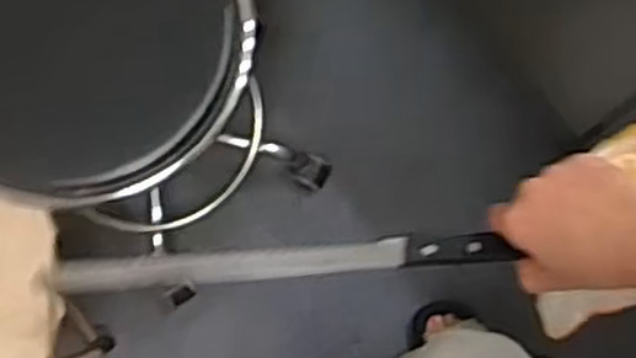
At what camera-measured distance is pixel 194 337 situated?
1.472 meters

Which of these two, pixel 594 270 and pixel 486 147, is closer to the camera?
pixel 594 270

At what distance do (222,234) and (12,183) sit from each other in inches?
19.81

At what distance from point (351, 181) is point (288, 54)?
270mm

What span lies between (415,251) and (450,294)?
0.900 metres

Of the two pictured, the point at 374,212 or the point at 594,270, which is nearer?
the point at 594,270

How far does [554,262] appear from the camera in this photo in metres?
0.503

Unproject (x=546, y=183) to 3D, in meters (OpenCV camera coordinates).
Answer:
(0.137, 0.003, 0.515)

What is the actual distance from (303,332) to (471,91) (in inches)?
20.89

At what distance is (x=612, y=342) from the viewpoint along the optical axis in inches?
64.35

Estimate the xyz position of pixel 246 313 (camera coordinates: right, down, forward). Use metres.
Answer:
(-0.116, 0.222, 1.464)

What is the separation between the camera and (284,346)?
1447 mm

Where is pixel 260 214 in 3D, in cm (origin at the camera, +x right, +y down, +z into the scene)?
(-9.1, 5.7, 142.2)

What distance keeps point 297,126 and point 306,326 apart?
1.469 ft

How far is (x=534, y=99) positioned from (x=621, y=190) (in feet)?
3.475

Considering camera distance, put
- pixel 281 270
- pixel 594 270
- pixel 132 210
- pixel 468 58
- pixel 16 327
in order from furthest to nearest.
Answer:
pixel 468 58 > pixel 132 210 > pixel 16 327 > pixel 281 270 > pixel 594 270

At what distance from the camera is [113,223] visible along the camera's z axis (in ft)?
4.454

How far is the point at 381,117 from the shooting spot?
1.674 m

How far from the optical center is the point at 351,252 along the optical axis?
1.922ft

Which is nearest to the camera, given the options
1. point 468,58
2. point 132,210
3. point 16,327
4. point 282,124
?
point 16,327

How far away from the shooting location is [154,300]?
148.7cm

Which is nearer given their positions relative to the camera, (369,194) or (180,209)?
(180,209)

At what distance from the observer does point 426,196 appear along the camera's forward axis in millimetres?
1660
